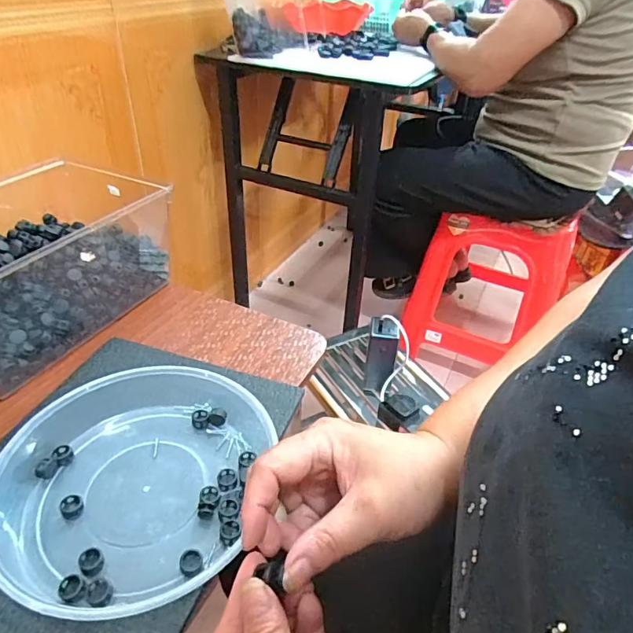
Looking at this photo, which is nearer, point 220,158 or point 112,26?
point 112,26

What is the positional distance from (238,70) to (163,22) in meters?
0.210

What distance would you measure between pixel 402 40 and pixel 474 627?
1.373 meters

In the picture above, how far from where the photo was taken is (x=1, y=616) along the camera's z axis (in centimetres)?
35.1

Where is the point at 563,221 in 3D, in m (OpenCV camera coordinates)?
(0.566, -0.218, 1.096)

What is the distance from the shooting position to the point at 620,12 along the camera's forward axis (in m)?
0.967

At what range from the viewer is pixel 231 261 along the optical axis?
154.7cm

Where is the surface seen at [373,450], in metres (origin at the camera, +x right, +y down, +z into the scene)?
(0.032, 0.074, 0.266)

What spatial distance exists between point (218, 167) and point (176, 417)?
3.447 feet

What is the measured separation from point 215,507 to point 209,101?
3.704 ft

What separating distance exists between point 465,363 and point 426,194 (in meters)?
0.533

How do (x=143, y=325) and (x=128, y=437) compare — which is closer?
(x=128, y=437)

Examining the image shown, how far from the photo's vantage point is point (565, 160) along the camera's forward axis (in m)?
1.024

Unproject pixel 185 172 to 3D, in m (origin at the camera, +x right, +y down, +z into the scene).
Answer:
(-0.360, -0.396, 1.316)

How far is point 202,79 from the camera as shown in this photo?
120.1 cm

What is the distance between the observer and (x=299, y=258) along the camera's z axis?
1.903 m

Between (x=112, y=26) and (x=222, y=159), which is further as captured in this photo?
(x=222, y=159)

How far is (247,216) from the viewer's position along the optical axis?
2.151 m

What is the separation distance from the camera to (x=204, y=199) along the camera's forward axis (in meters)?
1.396

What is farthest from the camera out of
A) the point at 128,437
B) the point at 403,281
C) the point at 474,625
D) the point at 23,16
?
the point at 403,281

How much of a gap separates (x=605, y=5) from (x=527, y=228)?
0.458 metres

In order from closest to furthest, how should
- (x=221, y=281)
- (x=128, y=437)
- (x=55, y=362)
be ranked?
(x=128, y=437) → (x=55, y=362) → (x=221, y=281)

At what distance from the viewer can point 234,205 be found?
1.519 m
